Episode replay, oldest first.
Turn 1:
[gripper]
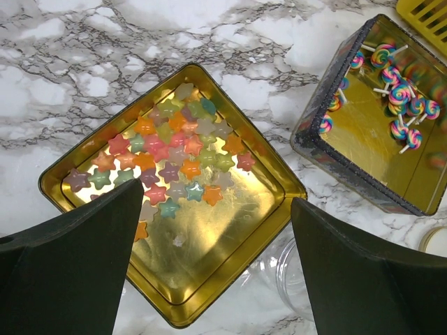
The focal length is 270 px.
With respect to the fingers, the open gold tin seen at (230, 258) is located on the right.
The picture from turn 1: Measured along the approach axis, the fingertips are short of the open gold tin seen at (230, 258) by 3.1 centimeters.
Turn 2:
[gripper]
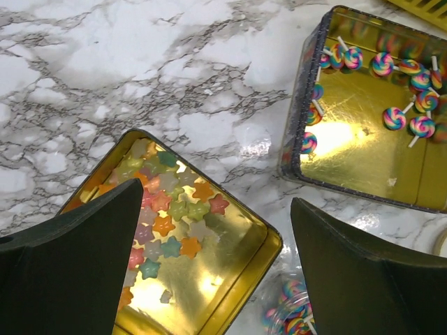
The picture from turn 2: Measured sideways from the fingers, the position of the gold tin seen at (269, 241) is 5.2 centimeters to the right.
